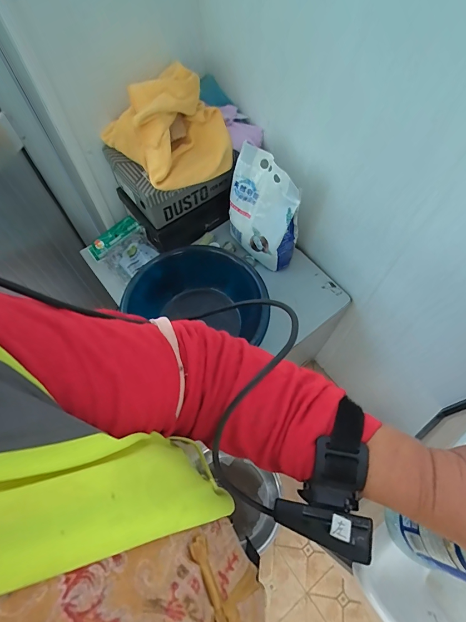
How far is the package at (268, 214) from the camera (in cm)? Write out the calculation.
Edges: (268, 152), (260, 263)
True size ~ 27.6 cm
Size in the image = sqrt((268 - 260)**2 + (263 - 152)**2) = 111 px
Focal length ~ 340 px
Distance from the camera = focal length * true size / size in the image = 340 * 27.6 / 111 = 84.5 cm
